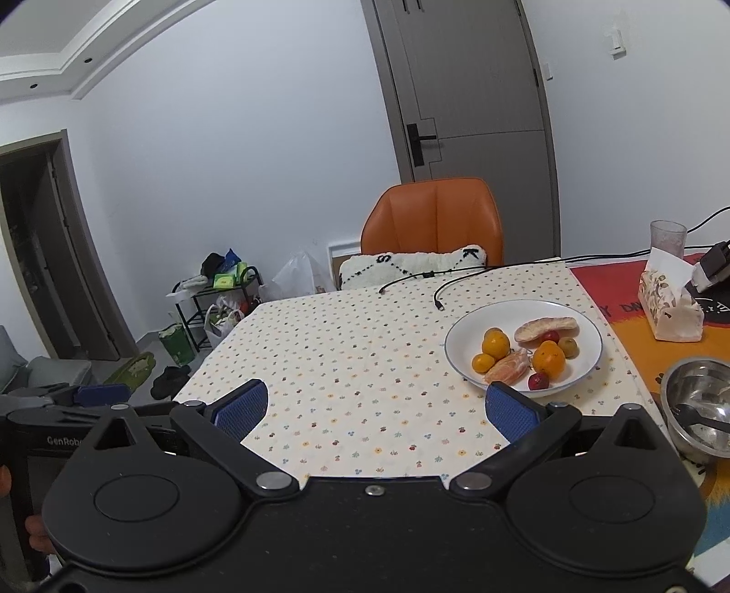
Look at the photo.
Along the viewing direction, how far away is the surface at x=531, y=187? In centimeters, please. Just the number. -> 171.5
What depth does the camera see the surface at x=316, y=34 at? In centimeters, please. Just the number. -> 147.2
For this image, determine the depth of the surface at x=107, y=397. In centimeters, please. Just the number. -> 22.5
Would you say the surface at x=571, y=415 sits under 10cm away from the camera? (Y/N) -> Y
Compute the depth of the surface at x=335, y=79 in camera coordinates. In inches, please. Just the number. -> 62.7
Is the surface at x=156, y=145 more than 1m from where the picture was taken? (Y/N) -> Y
